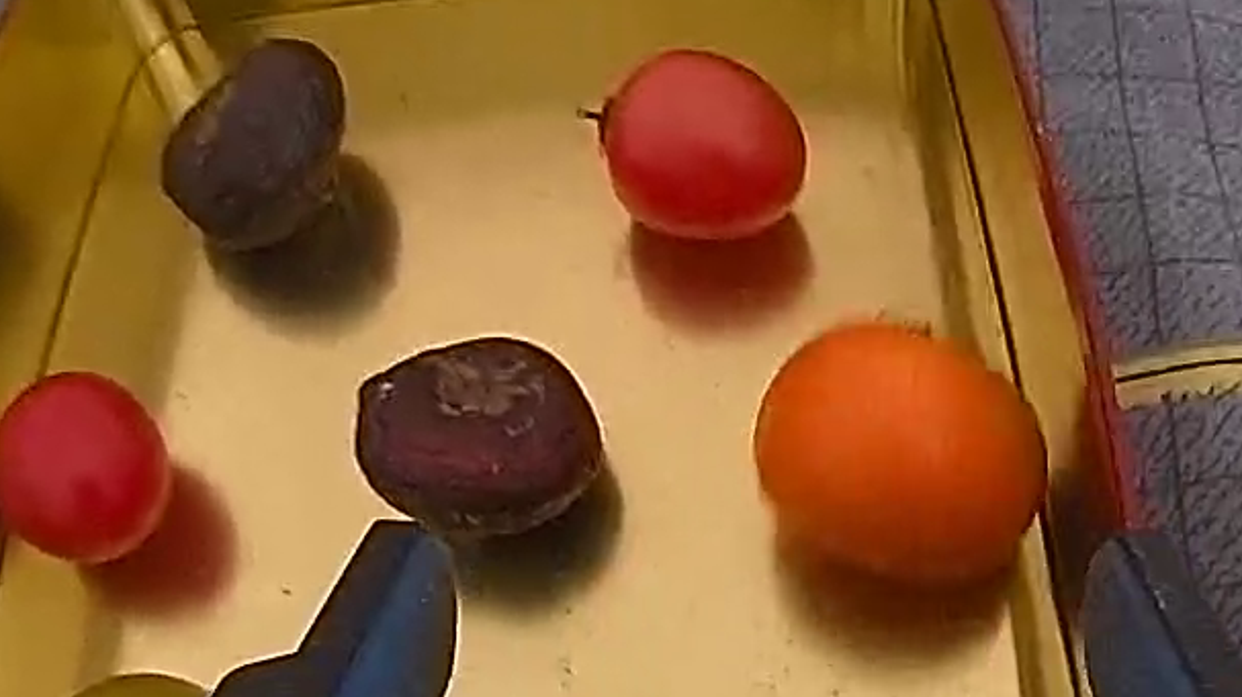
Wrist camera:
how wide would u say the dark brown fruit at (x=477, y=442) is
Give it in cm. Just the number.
3.4
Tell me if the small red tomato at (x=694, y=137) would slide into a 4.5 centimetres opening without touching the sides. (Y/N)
Y
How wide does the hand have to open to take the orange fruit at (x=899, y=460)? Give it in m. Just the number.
0.039
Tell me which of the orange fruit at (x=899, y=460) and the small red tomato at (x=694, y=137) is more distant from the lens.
small red tomato
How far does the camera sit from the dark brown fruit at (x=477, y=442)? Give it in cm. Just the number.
17.0
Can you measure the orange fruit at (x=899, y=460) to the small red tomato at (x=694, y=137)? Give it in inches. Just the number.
2.7
